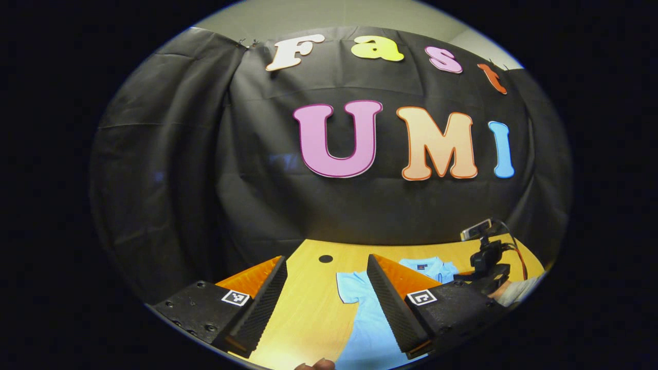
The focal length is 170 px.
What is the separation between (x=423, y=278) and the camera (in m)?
0.088

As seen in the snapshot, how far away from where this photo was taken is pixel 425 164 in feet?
1.652

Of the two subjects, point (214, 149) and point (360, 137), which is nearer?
point (360, 137)

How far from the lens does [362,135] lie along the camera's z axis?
1.714ft

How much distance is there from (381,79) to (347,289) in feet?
2.649

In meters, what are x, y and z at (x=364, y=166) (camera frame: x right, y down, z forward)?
(0.122, -0.086, 0.552)

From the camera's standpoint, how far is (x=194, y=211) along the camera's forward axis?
1.720ft

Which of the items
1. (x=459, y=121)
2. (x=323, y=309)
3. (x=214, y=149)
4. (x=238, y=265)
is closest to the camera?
(x=323, y=309)

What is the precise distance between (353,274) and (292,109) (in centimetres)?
70.3

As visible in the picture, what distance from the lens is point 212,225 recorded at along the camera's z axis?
62.8cm

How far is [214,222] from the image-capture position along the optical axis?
0.648m

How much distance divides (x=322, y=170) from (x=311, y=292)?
0.463 metres

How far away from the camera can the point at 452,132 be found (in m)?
0.445

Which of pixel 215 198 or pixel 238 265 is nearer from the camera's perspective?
pixel 215 198

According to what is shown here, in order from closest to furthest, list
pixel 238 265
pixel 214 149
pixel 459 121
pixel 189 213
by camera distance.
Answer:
pixel 459 121 → pixel 189 213 → pixel 214 149 → pixel 238 265

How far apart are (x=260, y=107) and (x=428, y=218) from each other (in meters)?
0.864

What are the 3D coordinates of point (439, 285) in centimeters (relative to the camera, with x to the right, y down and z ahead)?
(6.6, 6.6, 6.4)

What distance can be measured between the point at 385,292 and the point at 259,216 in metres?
0.692

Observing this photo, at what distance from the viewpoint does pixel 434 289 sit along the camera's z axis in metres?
0.064

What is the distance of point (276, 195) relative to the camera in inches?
26.41

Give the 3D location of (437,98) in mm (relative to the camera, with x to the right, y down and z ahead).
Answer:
(413, -387, 431)

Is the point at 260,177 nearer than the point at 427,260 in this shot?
No

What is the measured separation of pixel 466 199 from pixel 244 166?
95.9 cm
